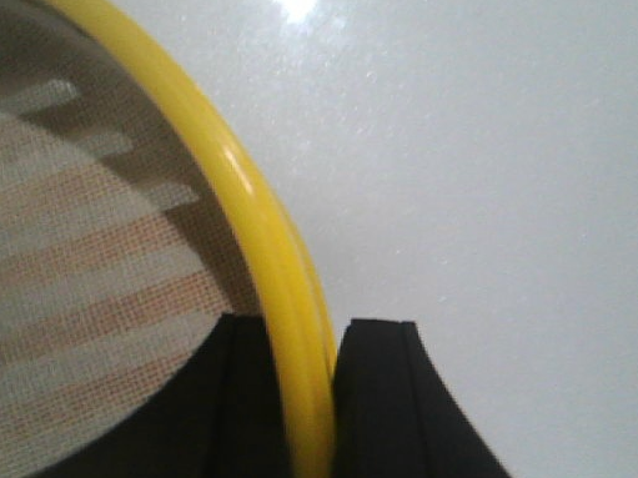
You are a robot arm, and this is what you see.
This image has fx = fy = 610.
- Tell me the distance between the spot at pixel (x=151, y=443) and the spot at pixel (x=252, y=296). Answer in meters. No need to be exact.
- 0.07 meters
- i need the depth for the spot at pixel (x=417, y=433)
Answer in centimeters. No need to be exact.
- 8 centimeters
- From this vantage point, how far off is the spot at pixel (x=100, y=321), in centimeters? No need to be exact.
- 15 centimeters
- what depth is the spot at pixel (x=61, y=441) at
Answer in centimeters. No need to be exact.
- 15 centimeters
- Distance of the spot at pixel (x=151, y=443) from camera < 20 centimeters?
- yes
